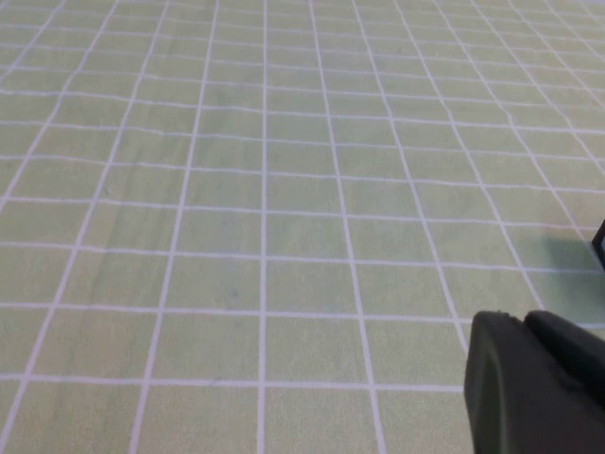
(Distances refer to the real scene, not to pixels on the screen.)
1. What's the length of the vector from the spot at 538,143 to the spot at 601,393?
approximately 38.5cm
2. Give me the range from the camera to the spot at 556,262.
approximately 32.6cm
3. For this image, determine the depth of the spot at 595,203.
approximately 37.5cm
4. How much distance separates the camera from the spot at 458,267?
approximately 31.6cm
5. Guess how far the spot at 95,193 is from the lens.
approximately 33.6cm
